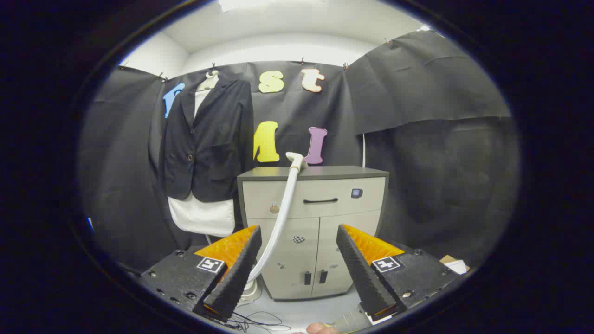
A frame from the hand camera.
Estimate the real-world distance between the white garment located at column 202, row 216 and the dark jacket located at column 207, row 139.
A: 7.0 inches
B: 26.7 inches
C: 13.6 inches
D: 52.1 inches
C
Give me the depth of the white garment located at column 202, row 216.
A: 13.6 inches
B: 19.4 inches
B
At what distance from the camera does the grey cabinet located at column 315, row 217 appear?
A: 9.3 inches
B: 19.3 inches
B
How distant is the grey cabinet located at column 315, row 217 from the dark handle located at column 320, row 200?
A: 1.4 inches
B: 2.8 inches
B
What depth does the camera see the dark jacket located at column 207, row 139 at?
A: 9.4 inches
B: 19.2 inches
B
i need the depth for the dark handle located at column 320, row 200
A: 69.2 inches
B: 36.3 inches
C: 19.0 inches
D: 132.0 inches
C
